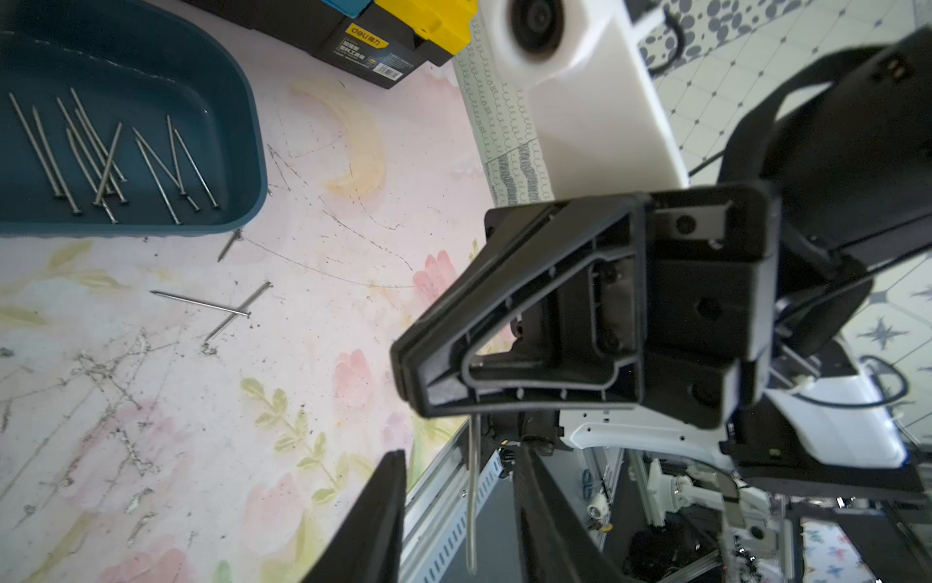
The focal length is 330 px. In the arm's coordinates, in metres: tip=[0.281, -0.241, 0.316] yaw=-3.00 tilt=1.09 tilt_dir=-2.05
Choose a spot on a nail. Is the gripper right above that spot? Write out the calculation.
Nail: pixel (137, 140)
Spot straight below the gripper: (204, 427)
Error right in the image ≈ -0.095 m
Error up in the image ≈ 0.215 m
Image right, in the arm's axes = (cos(yaw), sin(yaw)) = (cos(-3.00), sin(-3.00)) = (-0.990, -0.141)
Image up, in the arm's axes = (-sin(yaw), cos(yaw)) = (0.141, -0.990)
Move = error right * image right + error up * image up = -0.095 * (-0.990, -0.141) + 0.215 * (0.141, -0.990) = (0.124, -0.199) m
Goal = tip + move = (0.281, -0.241) + (0.124, -0.199) = (0.405, -0.440) m
Length of the move = sqrt(0.124^2 + (-0.199)^2) = 0.234 m
Lined up (within 0.02 m)? 0.234 >= 0.02, so no
